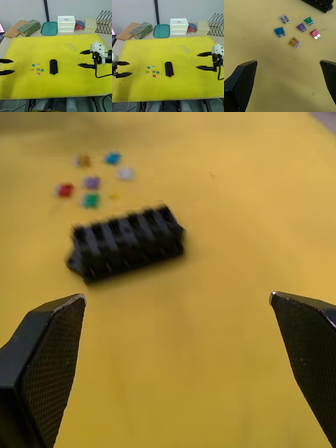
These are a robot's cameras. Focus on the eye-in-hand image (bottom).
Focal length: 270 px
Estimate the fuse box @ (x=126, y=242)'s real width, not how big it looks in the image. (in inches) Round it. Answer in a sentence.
Side to side, the width of the fuse box @ (x=126, y=242) is about 2 in.

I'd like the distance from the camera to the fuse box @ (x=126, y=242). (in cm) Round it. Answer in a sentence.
The distance from the camera to the fuse box @ (x=126, y=242) is 22 cm.

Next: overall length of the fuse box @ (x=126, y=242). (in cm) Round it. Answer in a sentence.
Tip to tip, the fuse box @ (x=126, y=242) measures about 10 cm.

